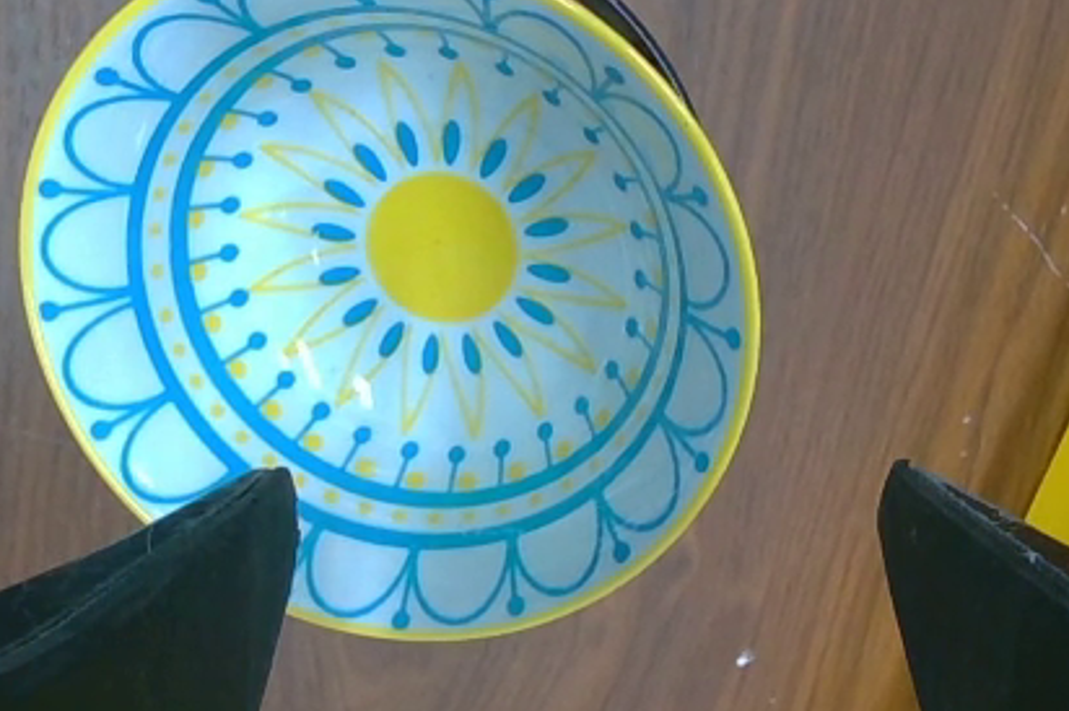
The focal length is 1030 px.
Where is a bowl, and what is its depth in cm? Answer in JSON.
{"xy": [380, 224], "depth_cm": 20.5}
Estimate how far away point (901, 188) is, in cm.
29.3
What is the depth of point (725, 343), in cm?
16.4
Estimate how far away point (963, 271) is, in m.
0.306
